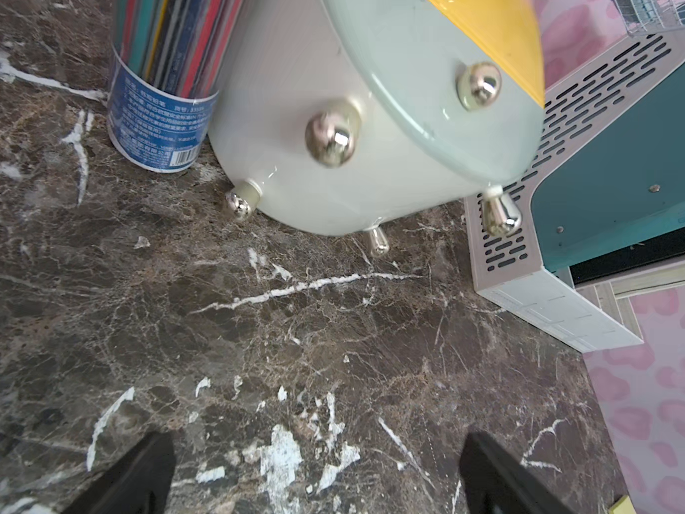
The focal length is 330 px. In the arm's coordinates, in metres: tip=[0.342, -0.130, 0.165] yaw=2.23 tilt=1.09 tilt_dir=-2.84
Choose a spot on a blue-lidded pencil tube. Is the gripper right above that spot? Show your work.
Blue-lidded pencil tube: at (176, 8)
Where the gripper would land: (178, 454)
Offset right in the picture: about -0.068 m
Offset up in the picture: about 0.169 m
Picture right, in the arm's axes = (cos(yaw), sin(yaw)) = (cos(2.23), sin(2.23)) = (-0.612, 0.790)
Picture up, in the arm's axes = (-sin(yaw), cos(yaw)) = (-0.790, -0.612)
Move = offset right * picture right + offset up * picture up = -0.068 * (-0.612, 0.790) + 0.169 * (-0.790, -0.612) = (-0.092, -0.157) m
Goal = tip + move = (0.342, -0.130) + (-0.092, -0.157) = (0.250, -0.287) m
Distance to move = sqrt((-0.092)^2 + (-0.157)^2) = 0.182 m
Lined up (within 0.02 m)? 0.182 >= 0.02, so no
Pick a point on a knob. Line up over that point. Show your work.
Knob: at (333, 129)
Where the gripper would land: (178, 454)
Offset right in the picture: about 0.009 m
Offset up in the picture: about 0.128 m
Picture right, in the arm's axes = (cos(yaw), sin(yaw)) = (cos(2.23), sin(2.23)) = (-0.612, 0.790)
Picture up, in the arm's axes = (-sin(yaw), cos(yaw)) = (-0.790, -0.612)
Move = offset right * picture right + offset up * picture up = 0.009 * (-0.612, 0.790) + 0.128 * (-0.790, -0.612) = (-0.107, -0.071) m
Goal = tip + move = (0.342, -0.130) + (-0.107, -0.071) = (0.235, -0.201) m
Distance to move = sqrt((-0.107)^2 + (-0.071)^2) = 0.128 m
Lined up before the move (within 0.02 m)? 0.128 >= 0.02, so no
